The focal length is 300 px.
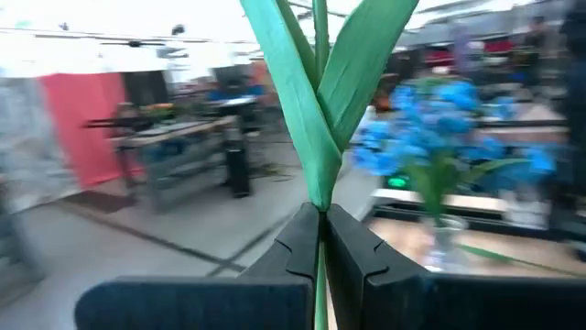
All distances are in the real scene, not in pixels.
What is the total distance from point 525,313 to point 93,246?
361.5 centimetres

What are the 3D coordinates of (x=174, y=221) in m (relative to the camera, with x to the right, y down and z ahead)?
(-1.314, 0.581, 3.224)

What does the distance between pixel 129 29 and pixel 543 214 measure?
5098 millimetres

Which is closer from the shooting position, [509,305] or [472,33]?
[509,305]

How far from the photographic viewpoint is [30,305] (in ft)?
7.007

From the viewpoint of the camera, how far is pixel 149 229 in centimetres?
310.5

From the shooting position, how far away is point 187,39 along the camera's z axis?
4.576m

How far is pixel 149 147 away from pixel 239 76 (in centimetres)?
195.1

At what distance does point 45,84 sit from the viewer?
391.1cm

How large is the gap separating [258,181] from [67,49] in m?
3.138

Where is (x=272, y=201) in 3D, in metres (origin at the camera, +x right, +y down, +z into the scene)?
(-0.258, 0.378, 3.389)

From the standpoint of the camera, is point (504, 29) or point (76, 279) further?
point (504, 29)

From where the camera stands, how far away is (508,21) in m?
2.995

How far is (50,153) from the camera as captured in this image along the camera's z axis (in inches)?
160.65

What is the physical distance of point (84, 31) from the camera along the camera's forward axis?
402.1cm

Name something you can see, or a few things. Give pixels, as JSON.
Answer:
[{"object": "long leaves", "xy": [302, 92]}]

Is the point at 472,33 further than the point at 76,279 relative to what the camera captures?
Yes

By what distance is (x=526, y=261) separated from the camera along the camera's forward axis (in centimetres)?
51.3
